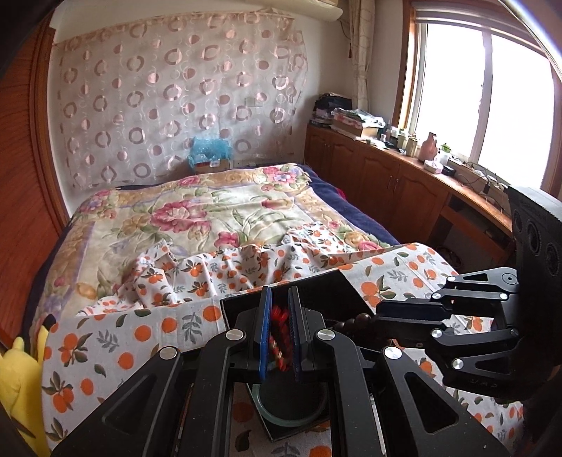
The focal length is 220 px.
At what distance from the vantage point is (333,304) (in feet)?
0.709

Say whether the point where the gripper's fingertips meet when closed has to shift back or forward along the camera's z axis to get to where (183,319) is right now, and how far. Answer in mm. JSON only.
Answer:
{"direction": "forward", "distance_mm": 85}

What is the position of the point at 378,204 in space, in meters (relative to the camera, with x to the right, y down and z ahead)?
(0.721, -0.254, 1.474)

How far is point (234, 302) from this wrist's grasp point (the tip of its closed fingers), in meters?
0.068

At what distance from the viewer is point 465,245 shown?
1.112 meters

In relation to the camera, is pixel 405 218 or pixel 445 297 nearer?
pixel 445 297

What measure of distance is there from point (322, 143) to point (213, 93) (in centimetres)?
108.3

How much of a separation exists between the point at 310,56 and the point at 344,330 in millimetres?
2265

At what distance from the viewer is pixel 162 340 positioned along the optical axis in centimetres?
18.9

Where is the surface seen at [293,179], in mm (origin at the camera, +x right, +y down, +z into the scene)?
(78, -353, 1256)

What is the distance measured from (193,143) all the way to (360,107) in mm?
1560

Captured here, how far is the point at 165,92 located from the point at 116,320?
1.791 m

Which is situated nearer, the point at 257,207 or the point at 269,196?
the point at 257,207

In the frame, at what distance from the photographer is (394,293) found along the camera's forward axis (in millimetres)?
273

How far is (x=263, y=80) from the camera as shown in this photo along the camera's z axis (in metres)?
1.513

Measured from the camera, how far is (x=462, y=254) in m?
1.160

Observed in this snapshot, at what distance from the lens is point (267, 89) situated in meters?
1.578

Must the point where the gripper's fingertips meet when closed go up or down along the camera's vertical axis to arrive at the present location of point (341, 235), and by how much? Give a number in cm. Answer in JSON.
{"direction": "up", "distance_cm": 5.0}

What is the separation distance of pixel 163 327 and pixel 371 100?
2.230 metres

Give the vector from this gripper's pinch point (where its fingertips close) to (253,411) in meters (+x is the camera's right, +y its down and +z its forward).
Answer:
(-0.025, 0.119, 0.017)

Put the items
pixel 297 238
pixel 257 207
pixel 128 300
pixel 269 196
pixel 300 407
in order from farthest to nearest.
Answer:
pixel 269 196, pixel 257 207, pixel 297 238, pixel 128 300, pixel 300 407

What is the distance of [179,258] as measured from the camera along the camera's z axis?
65.8cm

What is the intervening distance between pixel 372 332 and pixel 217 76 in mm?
1952

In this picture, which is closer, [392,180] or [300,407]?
[300,407]

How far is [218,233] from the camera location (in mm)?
800

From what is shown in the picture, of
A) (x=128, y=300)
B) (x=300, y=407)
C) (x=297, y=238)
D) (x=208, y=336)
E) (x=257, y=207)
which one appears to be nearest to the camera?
(x=300, y=407)

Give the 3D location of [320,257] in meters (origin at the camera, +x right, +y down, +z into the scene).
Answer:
(0.117, 0.053, 0.620)
